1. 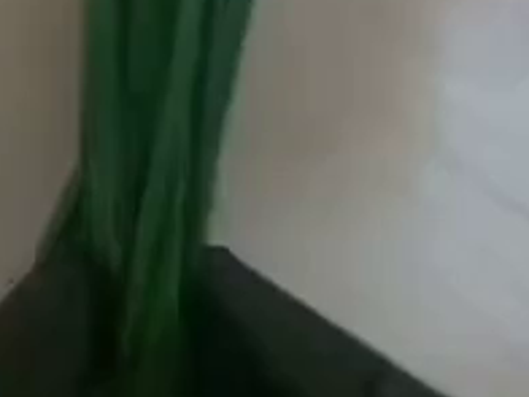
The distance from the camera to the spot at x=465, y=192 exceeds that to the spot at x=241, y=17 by 2.1 cm.
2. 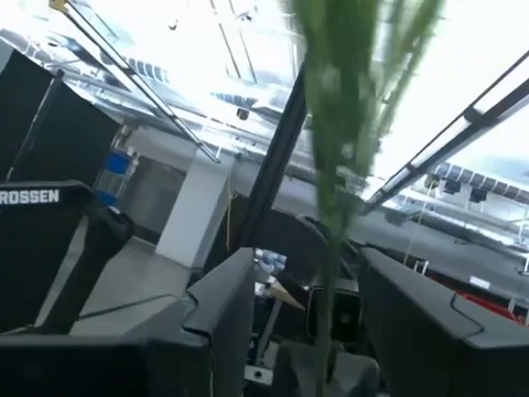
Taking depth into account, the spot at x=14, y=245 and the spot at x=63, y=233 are 41.9 cm apart.
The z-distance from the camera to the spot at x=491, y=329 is 6.0 cm.
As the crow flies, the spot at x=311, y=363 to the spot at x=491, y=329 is 20.6 cm.
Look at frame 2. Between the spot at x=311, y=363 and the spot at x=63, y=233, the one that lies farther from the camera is the spot at x=63, y=233.
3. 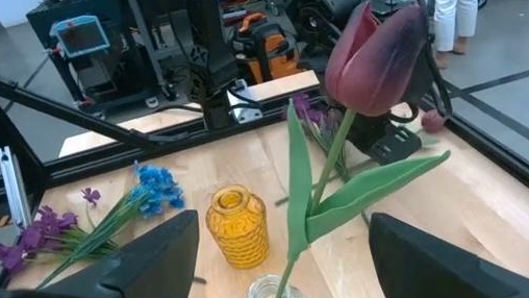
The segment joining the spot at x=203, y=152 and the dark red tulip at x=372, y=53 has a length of 53.3 cm.
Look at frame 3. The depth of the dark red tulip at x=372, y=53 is 12.8 cm.
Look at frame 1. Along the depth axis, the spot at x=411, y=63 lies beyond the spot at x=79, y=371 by 4.3 cm.
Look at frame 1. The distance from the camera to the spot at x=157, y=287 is 10.5 cm.
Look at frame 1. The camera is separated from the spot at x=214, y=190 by 11.1 cm.
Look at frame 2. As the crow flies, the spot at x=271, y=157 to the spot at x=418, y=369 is 54.4 cm.
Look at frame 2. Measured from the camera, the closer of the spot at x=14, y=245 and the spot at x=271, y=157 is the spot at x=271, y=157.
